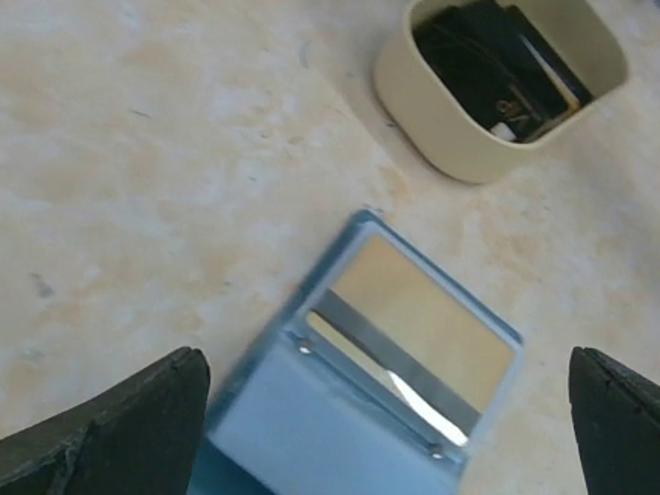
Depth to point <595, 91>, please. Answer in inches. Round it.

17

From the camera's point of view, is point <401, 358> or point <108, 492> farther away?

point <401, 358>

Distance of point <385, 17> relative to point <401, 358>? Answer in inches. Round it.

9

